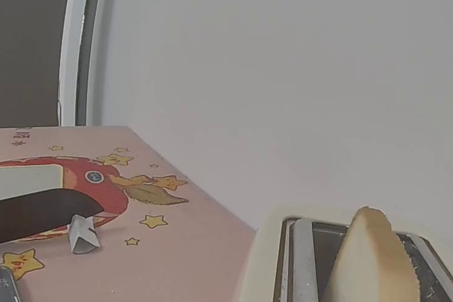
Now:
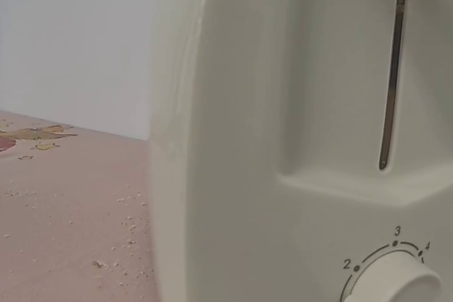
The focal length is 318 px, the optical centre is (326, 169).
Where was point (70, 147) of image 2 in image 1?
[176, 228]
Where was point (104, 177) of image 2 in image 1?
out of view
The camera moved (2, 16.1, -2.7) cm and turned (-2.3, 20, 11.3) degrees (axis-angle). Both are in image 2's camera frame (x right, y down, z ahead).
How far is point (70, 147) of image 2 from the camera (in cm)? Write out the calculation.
In image 1: (176, 228)
Lens distortion: too large to triangulate
Estimated depth ≈ 37.8 cm
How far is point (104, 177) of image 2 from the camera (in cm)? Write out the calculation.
In image 1: out of view, so can't triangulate
Estimated depth ≈ 28.6 cm
